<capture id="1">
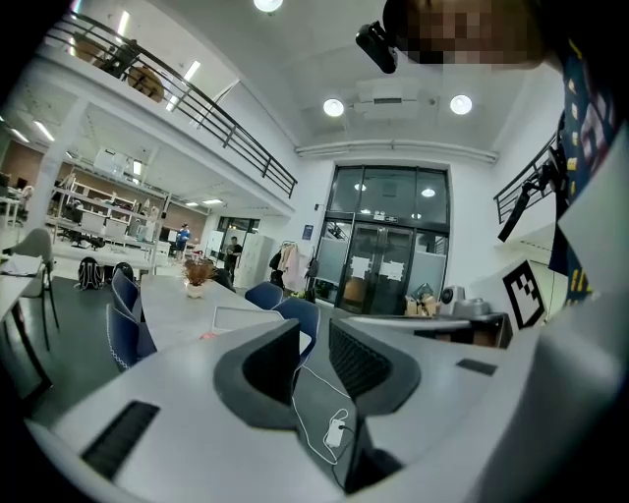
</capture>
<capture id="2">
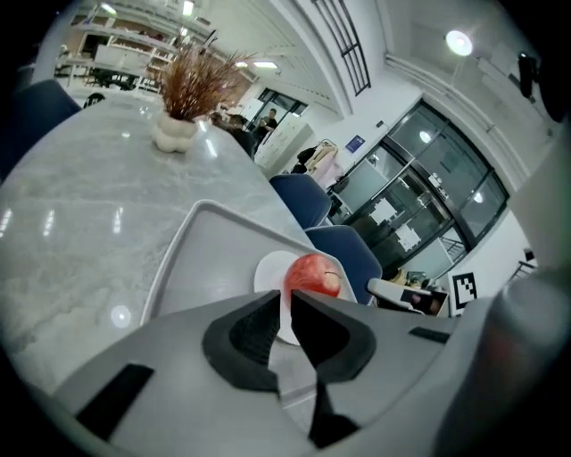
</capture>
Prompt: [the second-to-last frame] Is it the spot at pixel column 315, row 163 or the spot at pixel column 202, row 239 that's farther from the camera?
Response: the spot at pixel column 202, row 239

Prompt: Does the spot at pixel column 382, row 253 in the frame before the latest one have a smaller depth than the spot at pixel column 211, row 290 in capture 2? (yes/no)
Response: no

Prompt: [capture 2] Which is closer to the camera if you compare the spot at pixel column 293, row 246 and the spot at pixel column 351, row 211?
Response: the spot at pixel column 293, row 246

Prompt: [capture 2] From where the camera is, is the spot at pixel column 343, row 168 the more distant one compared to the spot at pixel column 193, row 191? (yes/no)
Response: yes

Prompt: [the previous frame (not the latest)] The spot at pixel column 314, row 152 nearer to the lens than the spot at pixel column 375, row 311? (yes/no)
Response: no

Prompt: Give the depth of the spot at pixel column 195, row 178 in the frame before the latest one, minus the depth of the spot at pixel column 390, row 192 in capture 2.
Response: 0.54 m

